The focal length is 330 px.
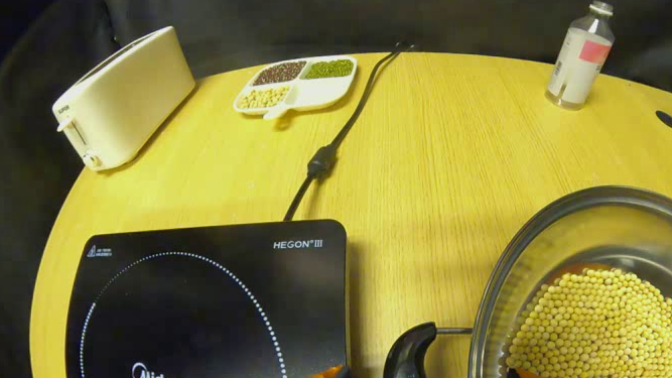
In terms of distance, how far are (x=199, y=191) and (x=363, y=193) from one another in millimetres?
186

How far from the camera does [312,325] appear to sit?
0.17 metres

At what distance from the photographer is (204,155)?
1.266 ft

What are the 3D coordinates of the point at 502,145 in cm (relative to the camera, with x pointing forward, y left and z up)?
(31.5, -17.6, 5.9)

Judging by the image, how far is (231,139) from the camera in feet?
1.30

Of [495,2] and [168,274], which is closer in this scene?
[168,274]

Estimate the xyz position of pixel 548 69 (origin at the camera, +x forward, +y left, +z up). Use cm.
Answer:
(42.8, -33.2, 25.2)

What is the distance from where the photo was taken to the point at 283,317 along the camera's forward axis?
0.18 m

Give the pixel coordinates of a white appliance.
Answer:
(124, 96)

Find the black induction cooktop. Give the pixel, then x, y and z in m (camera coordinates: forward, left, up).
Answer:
[188,318], at (0.188, 0.106, -0.089)

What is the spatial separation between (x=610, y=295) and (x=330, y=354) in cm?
22.2

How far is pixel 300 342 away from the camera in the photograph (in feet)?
0.55

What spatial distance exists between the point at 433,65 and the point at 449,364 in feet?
1.50

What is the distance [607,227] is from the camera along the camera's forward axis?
173 mm

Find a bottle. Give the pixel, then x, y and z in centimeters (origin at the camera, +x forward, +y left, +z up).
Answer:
(582, 55), at (27.6, -27.2, 20.4)

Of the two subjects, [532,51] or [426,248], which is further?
[532,51]

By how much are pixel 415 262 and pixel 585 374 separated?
170 millimetres

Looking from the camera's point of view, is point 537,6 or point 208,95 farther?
point 208,95

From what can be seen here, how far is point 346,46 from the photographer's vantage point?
0.52m

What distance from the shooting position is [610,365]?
13.8cm
